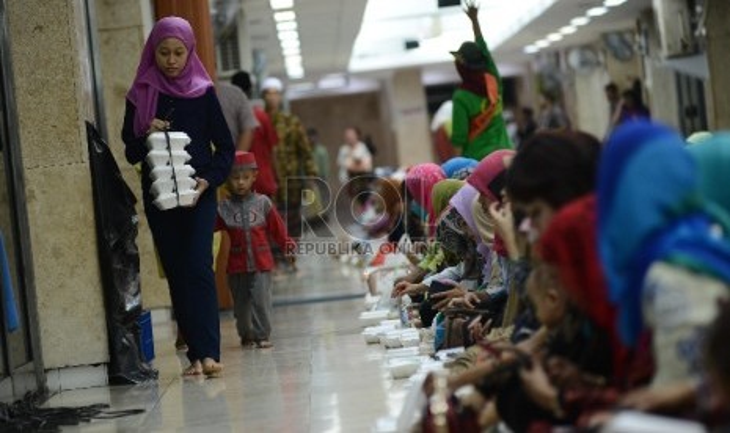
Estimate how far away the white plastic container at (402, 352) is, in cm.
847.7
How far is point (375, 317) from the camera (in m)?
11.38
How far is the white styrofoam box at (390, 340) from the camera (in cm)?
921.1
